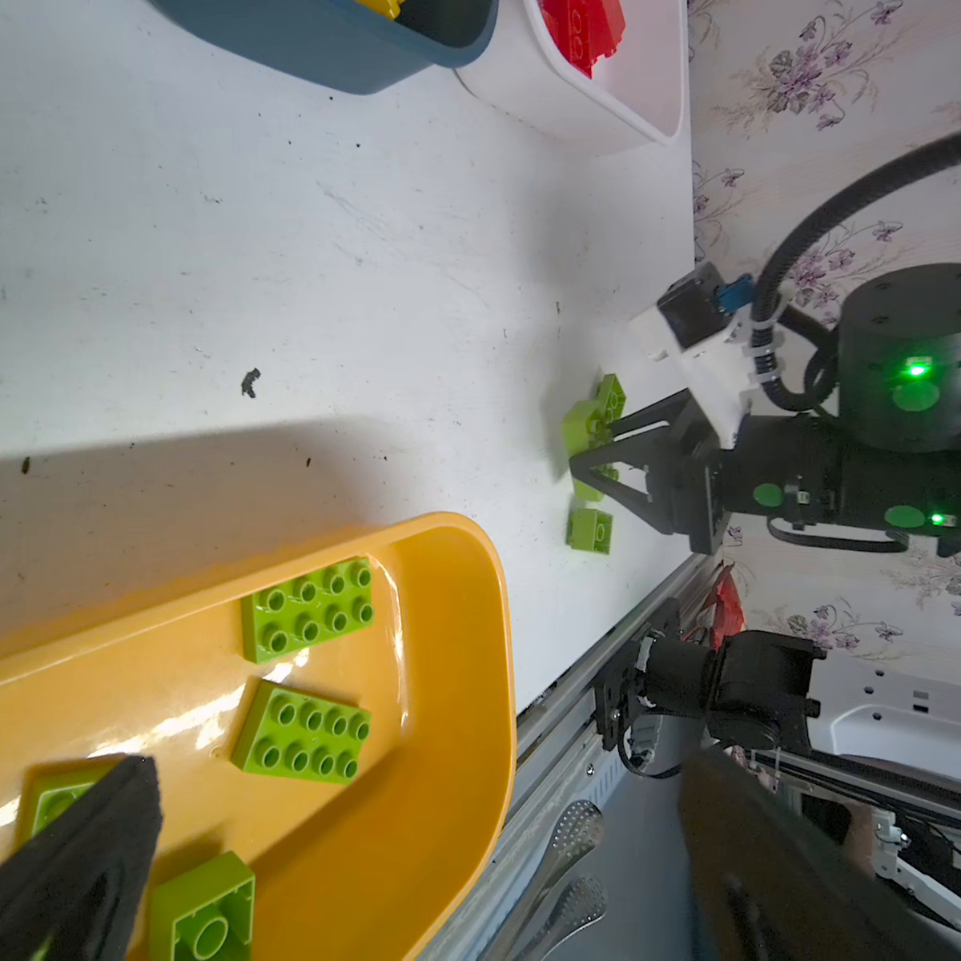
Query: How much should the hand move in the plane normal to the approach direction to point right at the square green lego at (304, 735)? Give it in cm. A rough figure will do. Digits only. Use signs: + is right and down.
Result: [-5, 12]
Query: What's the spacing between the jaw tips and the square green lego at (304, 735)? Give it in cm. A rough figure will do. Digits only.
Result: 17
